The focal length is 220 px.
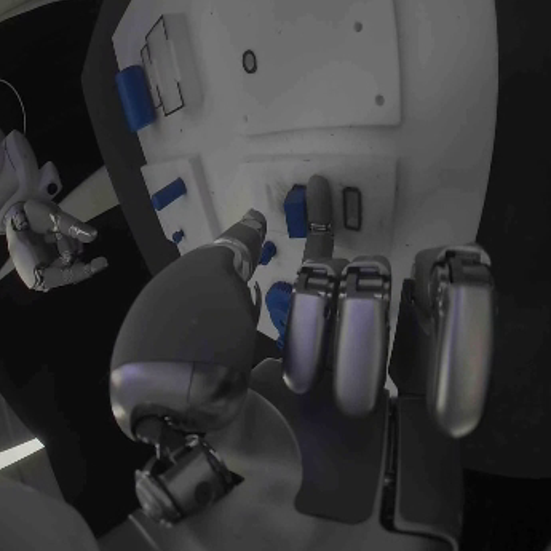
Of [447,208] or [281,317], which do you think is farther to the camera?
[281,317]

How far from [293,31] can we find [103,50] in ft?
1.308

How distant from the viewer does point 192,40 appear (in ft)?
0.420

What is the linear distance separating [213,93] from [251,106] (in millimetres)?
50

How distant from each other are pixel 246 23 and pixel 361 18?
2.80 inches

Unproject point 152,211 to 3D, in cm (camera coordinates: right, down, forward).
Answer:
(-24.0, -9.4, 37.7)

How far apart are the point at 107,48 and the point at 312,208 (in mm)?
409

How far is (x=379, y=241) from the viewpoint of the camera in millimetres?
126

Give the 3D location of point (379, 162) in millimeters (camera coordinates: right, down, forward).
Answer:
(55, -47, 101)

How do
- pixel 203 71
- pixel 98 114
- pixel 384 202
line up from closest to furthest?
pixel 384 202
pixel 203 71
pixel 98 114

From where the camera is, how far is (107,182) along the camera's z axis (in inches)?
47.29

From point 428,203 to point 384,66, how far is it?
0.064 m

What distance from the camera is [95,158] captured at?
1.086 metres

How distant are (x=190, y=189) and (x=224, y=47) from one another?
128 millimetres

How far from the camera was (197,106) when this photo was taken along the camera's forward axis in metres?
0.165

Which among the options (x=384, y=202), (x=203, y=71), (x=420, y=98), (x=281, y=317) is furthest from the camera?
(x=281, y=317)

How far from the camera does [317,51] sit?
86 millimetres

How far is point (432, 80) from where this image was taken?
0.069 meters

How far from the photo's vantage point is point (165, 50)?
12.8 cm

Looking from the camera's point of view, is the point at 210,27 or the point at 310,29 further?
the point at 210,27

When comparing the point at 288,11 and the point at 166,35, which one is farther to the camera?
the point at 166,35

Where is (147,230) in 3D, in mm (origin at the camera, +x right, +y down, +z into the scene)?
(-300, -77, 457)

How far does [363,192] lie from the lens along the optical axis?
4.54 inches
